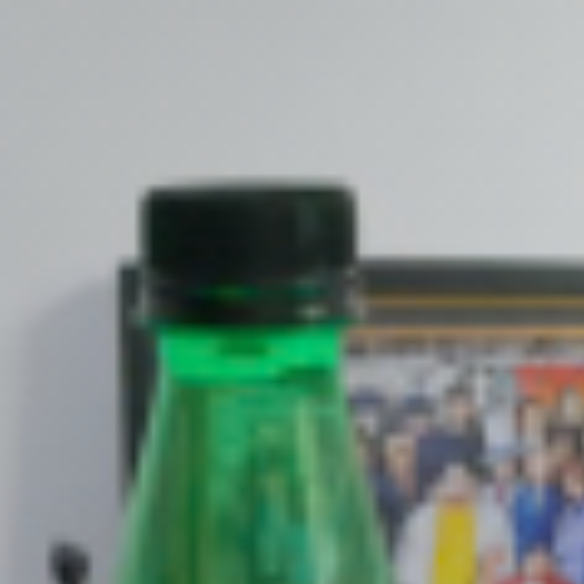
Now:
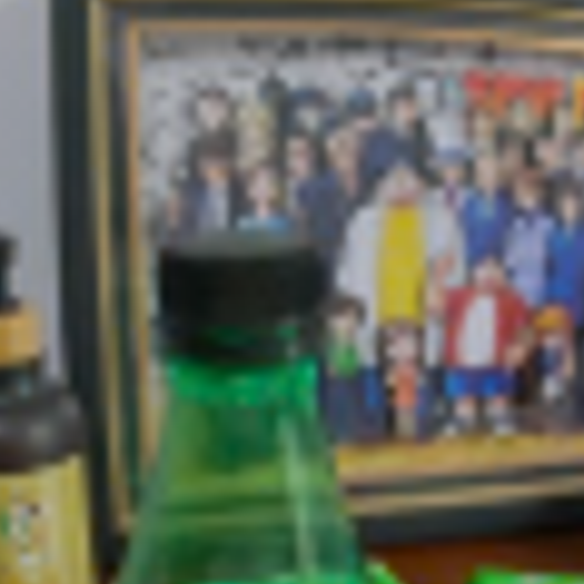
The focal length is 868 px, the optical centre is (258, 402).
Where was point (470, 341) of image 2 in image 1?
out of view
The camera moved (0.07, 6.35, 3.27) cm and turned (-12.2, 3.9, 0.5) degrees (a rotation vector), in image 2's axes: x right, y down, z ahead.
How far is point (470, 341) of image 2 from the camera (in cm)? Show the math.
Match in image 1: out of view, so can't triangulate
Depth by eye ≈ 51.9 cm
